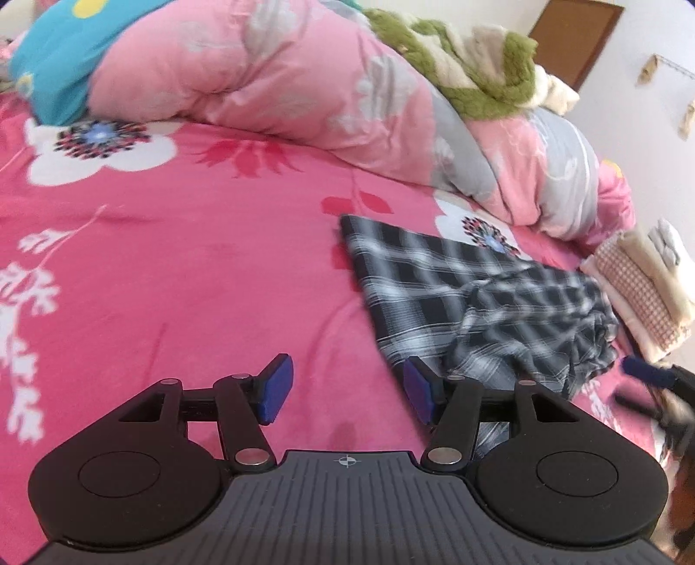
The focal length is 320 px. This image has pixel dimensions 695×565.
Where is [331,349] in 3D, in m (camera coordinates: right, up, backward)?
(-0.012, -0.046, -0.235)

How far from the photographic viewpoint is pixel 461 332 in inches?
10.69

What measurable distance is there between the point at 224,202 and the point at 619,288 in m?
0.745

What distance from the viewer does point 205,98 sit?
0.359 metres

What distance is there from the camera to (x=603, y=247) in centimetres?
56.7

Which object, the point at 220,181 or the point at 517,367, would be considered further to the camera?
the point at 220,181

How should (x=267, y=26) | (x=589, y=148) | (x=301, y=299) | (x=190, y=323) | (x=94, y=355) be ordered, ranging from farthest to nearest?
1. (x=589, y=148)
2. (x=267, y=26)
3. (x=301, y=299)
4. (x=190, y=323)
5. (x=94, y=355)

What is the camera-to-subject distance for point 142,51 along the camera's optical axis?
257mm

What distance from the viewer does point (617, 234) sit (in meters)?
0.550

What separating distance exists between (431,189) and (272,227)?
336 mm

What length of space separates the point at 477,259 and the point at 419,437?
0.936 ft

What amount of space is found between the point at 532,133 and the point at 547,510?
0.610 meters

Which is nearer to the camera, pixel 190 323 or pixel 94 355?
pixel 94 355

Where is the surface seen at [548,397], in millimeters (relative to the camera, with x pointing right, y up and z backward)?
(56, -31, -75)

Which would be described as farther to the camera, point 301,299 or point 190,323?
point 301,299

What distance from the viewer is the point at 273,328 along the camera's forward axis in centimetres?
22.7

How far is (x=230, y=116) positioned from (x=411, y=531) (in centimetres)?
46.7

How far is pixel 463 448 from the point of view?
2.39 inches

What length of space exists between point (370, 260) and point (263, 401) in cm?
23.2

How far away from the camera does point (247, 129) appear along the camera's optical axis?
0.406 metres

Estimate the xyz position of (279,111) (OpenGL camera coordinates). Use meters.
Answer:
(-0.092, 0.234, -0.384)

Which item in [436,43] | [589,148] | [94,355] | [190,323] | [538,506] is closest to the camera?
[538,506]

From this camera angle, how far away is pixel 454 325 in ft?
0.929
